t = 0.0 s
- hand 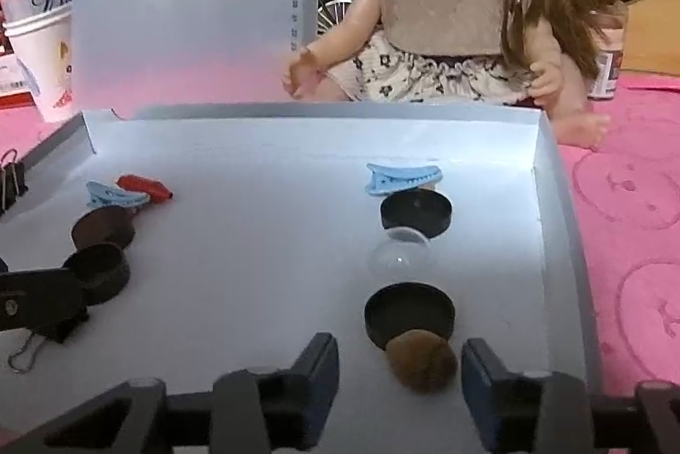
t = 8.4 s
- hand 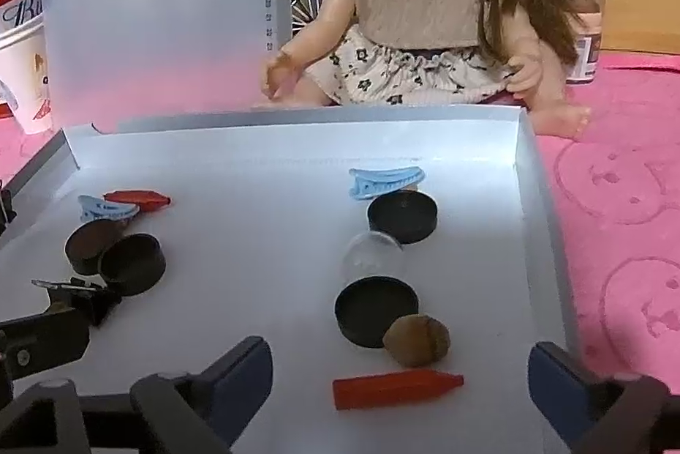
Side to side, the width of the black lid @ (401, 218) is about 3.4 centimetres.
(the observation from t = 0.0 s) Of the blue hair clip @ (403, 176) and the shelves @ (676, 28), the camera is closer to the blue hair clip.
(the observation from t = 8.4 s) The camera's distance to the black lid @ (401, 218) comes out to 26.0 centimetres.
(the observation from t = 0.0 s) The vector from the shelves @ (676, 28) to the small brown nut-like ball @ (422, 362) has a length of 36.1 centimetres.
